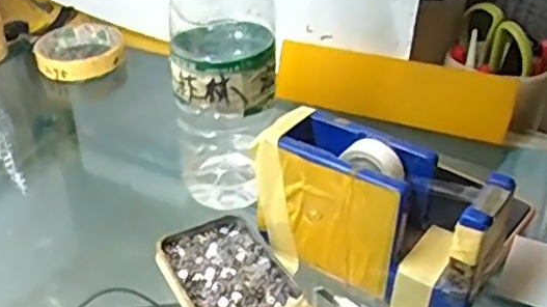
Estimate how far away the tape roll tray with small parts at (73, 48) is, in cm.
63.4
